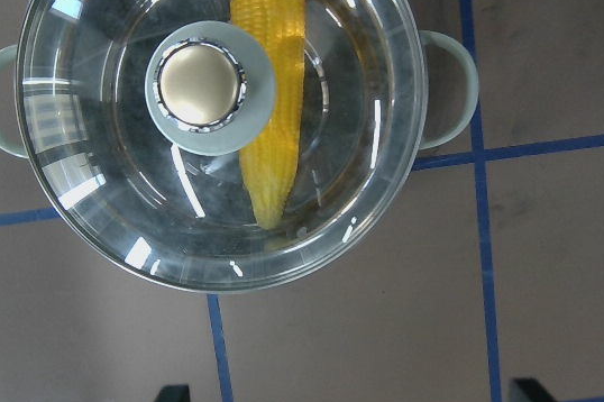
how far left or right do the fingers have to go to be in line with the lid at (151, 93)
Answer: left by 9.2 centimeters
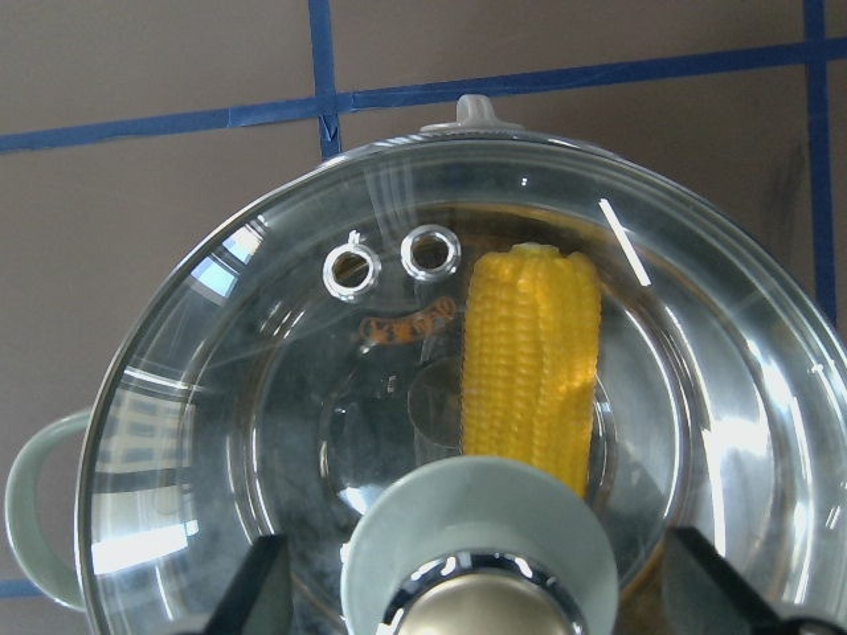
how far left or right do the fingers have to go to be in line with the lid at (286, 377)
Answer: left by 7.0 centimeters
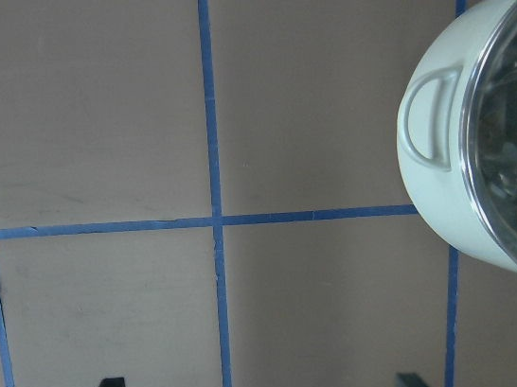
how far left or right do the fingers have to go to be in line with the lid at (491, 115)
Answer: right by 23.0 centimeters
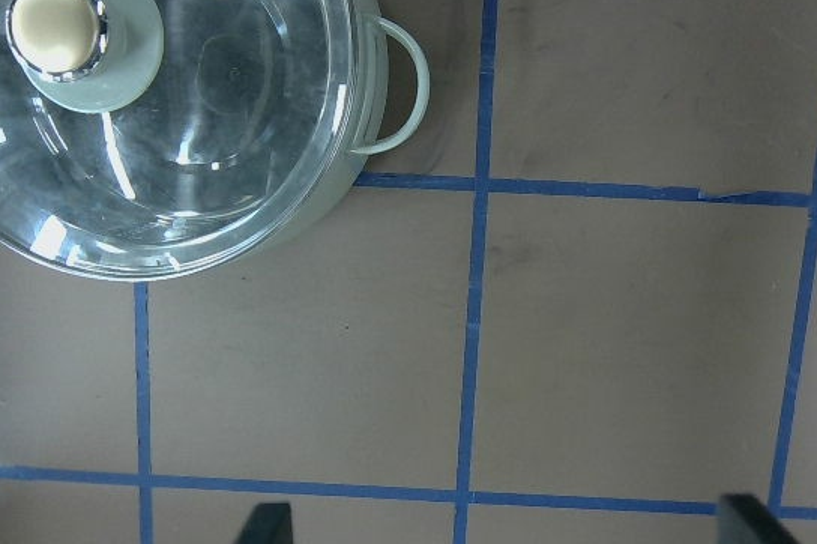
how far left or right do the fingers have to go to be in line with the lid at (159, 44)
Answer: left by 14.5 centimeters
